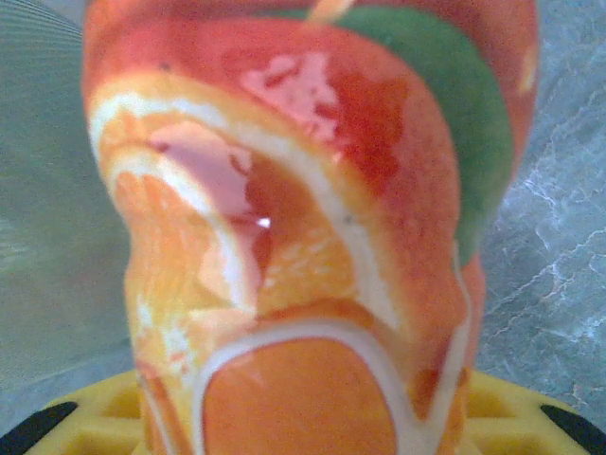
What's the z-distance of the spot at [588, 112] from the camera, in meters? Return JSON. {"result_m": 0.179}
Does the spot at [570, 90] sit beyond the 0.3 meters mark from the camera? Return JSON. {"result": false}
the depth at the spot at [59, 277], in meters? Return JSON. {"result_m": 0.159}
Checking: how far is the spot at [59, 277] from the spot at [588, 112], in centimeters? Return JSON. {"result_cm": 25.8}
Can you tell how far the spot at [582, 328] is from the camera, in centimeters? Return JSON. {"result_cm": 17.5}
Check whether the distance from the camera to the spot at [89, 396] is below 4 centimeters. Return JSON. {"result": false}
